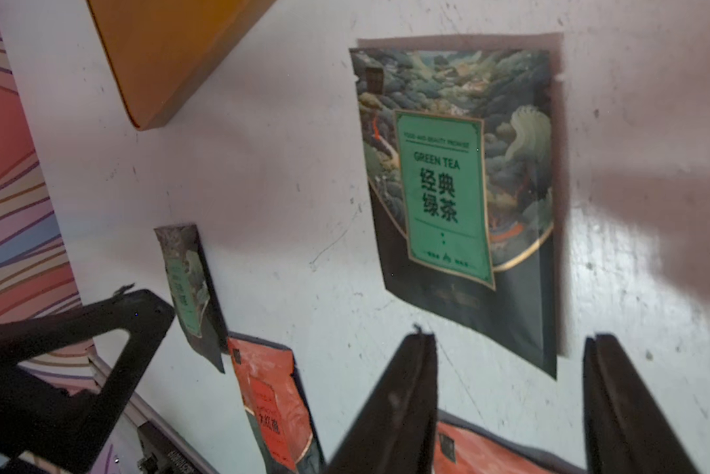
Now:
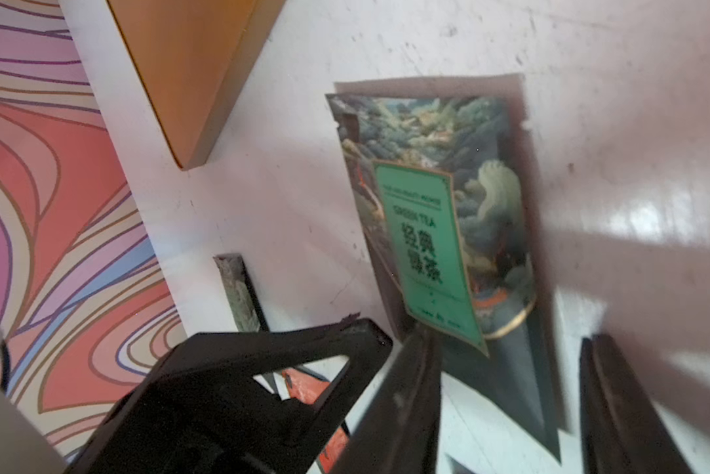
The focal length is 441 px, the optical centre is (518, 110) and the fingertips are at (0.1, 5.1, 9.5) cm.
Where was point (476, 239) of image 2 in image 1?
[501, 177]
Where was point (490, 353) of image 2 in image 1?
[496, 285]
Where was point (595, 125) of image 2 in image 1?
[623, 76]
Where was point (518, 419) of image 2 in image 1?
[513, 348]
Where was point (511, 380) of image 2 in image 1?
[513, 309]
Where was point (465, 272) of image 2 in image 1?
[485, 209]
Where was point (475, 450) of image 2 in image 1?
[460, 390]
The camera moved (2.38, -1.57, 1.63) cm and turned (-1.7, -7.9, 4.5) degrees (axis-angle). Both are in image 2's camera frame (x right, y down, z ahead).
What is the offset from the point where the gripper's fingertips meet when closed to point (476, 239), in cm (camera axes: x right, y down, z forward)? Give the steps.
Same point in image 1: (501, 177)
Lens distortion: small
With the camera's turn undone = (501, 177) rotated by (1.7, 7.9, -4.5) degrees = (567, 163)
Disparity in x = 567 - 476 = 91 px
Pixels from centre = 567 - 518 = 49 px
Depth = (focal length * move right - pixels from centre * move ahead) / disparity = (441 * 2.38 - 49 * 1.63) / 91 = (1049.58 - 79.87) / 91 = 969.71 / 91 = 10.7 cm
Right of the camera ~ -1.0 cm
Down from the camera ~ 2.9 cm
Offset = (right, down, depth) - fingertips = (-1.0, 2.9, 10.7) - (0.1, 5.1, 9.5) = (-1.1, -2.2, 1.2) cm
Is that point where the fingertips would close? no
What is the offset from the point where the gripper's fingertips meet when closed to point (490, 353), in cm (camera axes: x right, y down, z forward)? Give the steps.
Same point in image 1: (496, 285)
Lens distortion: small
With the camera's turn undone = (496, 285) rotated by (1.7, 7.9, -4.5) degrees = (570, 270)
Disparity in y = 270 - 353 = -83 px
Pixels from centre = 270 - 110 = 160 px
Depth = (focal length * move down - pixels from centre * move ahead) / disparity = (441 * (-1.57) - 160 * 1.63) / (-83) = (-692.37 - 260.8) / (-83) = -953.17 / (-83) = 11.5 cm
Right of the camera ~ -0.7 cm
Down from the camera ~ 5.9 cm
Offset = (right, down, depth) - fingertips = (-0.7, 5.9, 11.5) - (0.1, 5.1, 9.5) = (-0.8, 0.8, 2.0) cm
Is that point where the fingertips would close? maybe
